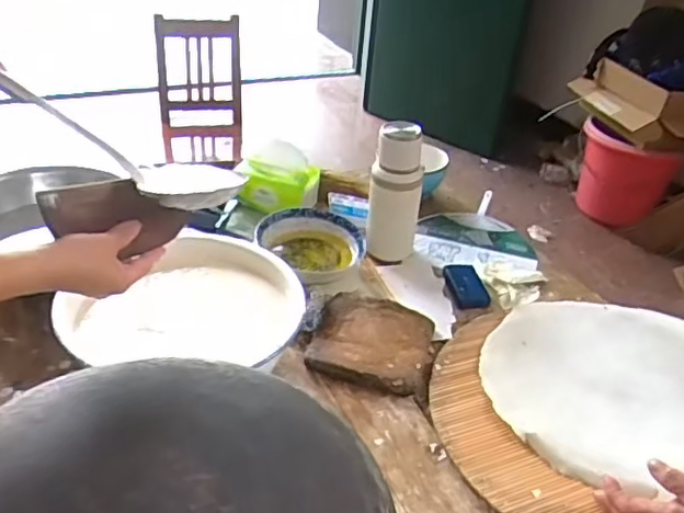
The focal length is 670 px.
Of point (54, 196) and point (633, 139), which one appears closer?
point (54, 196)

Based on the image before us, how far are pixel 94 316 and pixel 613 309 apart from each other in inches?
28.38

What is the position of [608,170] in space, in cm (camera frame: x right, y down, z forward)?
(88.5, -28.5, 221.8)

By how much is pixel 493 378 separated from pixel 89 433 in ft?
1.690

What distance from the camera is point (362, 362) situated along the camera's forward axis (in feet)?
2.793

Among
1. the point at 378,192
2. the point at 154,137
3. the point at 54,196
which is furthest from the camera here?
the point at 154,137

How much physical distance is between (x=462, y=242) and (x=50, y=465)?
79.6 cm

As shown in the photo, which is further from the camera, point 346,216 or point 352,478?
point 346,216

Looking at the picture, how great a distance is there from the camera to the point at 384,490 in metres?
0.548

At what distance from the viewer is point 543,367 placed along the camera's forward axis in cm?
89.0

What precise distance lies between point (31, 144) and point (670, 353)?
2.143 m

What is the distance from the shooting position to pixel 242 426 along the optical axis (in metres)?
0.585

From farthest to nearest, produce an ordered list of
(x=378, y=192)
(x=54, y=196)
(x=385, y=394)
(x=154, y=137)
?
(x=154, y=137), (x=378, y=192), (x=385, y=394), (x=54, y=196)

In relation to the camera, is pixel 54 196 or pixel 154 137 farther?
pixel 154 137

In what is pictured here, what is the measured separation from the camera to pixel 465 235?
3.873 feet

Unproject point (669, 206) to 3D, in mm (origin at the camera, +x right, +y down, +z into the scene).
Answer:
(1023, -156, 2090)

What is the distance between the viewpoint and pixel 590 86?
2290 millimetres

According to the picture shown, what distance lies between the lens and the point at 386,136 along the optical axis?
1022 millimetres

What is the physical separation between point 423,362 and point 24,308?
1.792ft

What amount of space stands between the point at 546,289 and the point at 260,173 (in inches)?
20.40

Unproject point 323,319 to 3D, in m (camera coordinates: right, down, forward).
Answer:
(-0.025, 0.088, 0.929)

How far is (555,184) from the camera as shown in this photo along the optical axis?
101.84 inches

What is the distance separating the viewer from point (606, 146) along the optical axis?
7.277ft
